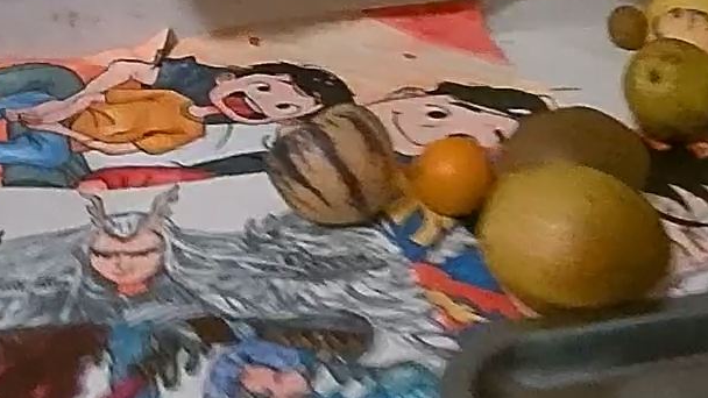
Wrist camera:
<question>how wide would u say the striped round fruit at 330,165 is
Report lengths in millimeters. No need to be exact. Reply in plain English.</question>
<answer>Close to 49 millimetres.</answer>
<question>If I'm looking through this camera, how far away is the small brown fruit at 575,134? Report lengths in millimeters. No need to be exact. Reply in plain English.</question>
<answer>It's roughly 327 millimetres from the lens.</answer>
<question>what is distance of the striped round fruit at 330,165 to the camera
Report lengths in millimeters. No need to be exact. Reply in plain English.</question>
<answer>About 337 millimetres from the camera.</answer>
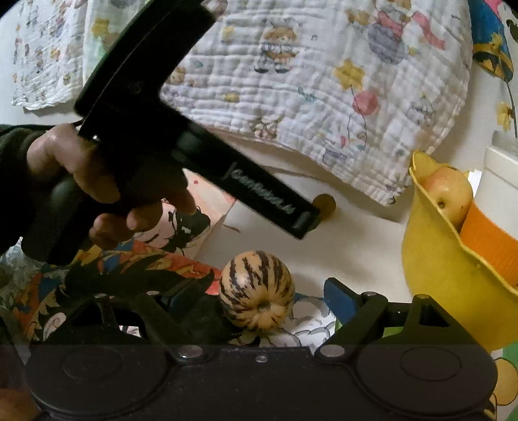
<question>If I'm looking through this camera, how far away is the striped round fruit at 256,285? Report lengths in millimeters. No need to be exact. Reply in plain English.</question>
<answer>It's roughly 133 millimetres from the lens.</answer>
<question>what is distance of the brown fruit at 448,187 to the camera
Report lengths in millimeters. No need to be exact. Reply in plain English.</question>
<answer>About 159 millimetres from the camera.</answer>
